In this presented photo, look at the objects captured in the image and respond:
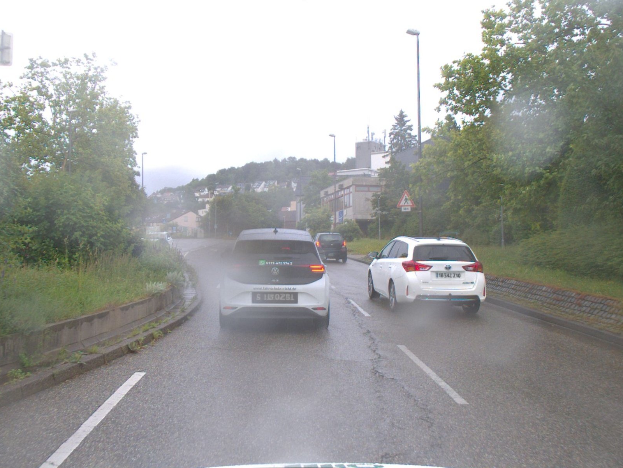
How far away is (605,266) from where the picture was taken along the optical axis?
13700mm

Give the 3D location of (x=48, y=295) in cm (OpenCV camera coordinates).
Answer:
(-345, 77, 818)

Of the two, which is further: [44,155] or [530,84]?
[44,155]

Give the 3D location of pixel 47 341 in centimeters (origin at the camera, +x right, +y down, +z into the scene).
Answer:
(-283, 109, 670)

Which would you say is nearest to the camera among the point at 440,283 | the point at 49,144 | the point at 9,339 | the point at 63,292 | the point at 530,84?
the point at 9,339

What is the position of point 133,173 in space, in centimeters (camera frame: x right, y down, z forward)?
(-1653, -537, 5815)

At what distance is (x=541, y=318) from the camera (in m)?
12.0

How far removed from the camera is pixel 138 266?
498 inches

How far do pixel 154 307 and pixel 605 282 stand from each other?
8.68 metres

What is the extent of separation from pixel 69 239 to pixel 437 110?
1516 centimetres

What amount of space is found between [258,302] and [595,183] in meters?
11.5

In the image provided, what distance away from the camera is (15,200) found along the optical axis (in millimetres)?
7137

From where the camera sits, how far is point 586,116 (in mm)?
14824

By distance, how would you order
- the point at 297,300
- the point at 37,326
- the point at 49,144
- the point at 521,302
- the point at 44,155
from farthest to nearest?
the point at 49,144 → the point at 44,155 → the point at 521,302 → the point at 297,300 → the point at 37,326

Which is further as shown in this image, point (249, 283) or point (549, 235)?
point (549, 235)

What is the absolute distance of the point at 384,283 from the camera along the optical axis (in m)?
13.6

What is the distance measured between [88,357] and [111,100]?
57.6 meters

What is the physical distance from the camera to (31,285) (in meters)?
8.44

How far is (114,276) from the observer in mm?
11362

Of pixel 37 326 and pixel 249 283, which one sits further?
pixel 249 283

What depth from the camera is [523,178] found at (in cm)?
2053

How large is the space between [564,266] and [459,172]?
11.8 metres

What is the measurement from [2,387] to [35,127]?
49403 millimetres
